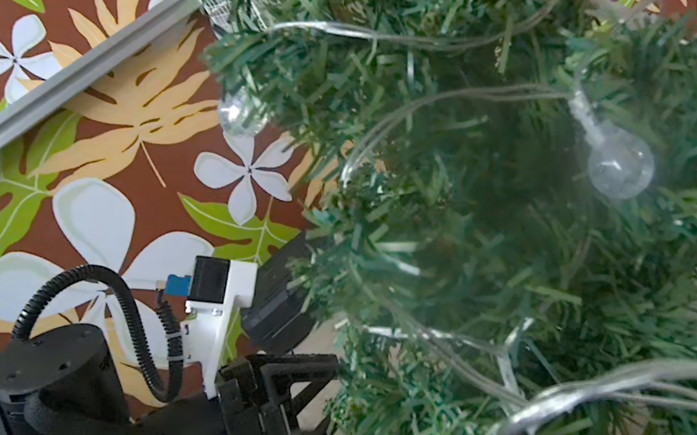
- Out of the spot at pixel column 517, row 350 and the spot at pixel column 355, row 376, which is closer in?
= spot at pixel column 517, row 350
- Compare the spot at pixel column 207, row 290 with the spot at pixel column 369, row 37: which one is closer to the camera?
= spot at pixel column 369, row 37
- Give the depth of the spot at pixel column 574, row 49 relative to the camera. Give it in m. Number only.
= 0.138
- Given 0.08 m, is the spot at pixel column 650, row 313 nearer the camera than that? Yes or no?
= No
